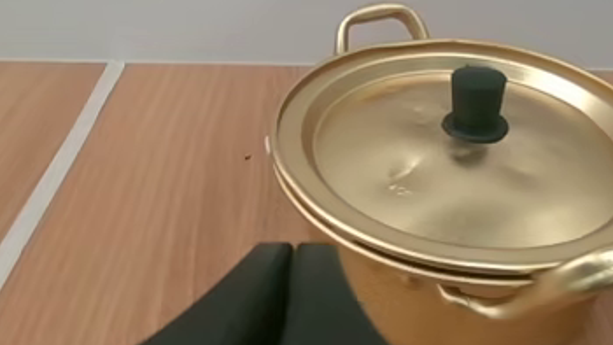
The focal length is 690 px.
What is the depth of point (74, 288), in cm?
30.8
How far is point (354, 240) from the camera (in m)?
0.24
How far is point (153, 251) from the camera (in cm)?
33.0
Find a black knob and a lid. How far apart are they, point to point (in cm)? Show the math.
Black knob: pixel (475, 121), depth ≈ 28.1 cm
Lid: pixel (472, 156), depth ≈ 27.4 cm
Difference across the image ≈ 1.4 cm
Depth difference = 28.1 − 27.4 = 0.7 cm
Straight-line distance = √(difference across the image² + depth difference²) = √(1.4² + 0.7²) = 1.6 cm
